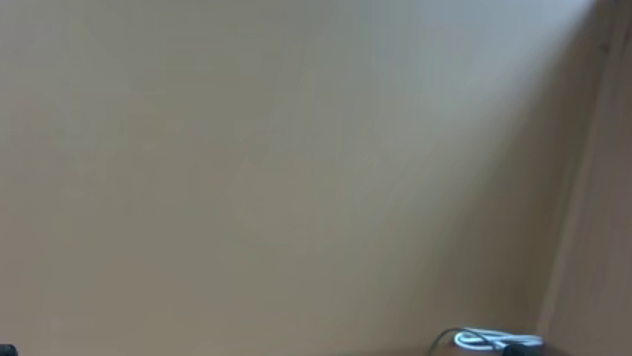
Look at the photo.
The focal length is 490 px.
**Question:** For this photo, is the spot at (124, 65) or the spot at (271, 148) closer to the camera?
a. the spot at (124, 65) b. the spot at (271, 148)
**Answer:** a

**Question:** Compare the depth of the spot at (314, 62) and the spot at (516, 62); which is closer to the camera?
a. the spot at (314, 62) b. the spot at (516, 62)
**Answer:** a

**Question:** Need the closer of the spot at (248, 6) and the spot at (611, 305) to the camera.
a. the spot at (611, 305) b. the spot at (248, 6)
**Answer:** b

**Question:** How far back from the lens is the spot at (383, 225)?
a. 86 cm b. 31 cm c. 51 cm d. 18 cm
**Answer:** a

